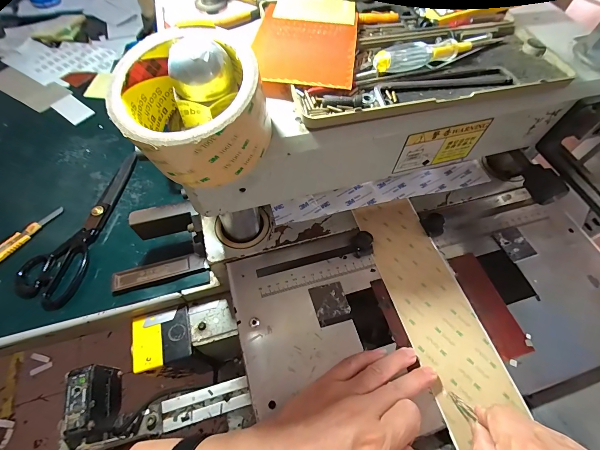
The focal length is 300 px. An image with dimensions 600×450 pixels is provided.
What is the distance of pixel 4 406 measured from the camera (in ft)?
3.728

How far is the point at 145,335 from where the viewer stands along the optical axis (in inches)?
15.02

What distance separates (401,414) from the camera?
0.233 meters

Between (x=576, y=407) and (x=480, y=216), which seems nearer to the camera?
(x=576, y=407)

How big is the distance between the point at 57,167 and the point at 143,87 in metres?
0.388

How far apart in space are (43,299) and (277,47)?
41.2 cm

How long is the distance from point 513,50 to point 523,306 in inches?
10.36

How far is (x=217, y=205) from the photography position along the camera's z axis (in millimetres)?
253

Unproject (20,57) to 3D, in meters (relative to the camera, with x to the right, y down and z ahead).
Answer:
(-0.542, -0.325, 0.572)

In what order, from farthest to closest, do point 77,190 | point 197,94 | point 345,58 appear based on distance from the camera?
point 77,190 > point 345,58 > point 197,94

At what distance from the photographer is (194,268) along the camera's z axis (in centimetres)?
39.6

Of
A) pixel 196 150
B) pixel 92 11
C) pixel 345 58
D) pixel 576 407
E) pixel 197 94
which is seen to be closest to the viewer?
pixel 196 150

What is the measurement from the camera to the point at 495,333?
305 mm

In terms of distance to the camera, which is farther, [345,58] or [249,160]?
[345,58]

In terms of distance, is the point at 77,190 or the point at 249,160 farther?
the point at 77,190

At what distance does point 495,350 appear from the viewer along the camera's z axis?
297 millimetres

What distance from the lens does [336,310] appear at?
31.1 centimetres

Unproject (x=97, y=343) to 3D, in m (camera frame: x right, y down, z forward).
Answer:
(-0.833, 0.487, 1.212)

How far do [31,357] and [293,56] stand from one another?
1.524 m

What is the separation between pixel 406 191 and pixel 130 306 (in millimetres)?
389

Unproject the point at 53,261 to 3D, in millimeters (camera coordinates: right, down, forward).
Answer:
(-324, 48, 388)

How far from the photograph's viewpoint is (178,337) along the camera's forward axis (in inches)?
15.26

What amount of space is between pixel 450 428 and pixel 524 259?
8.33 inches
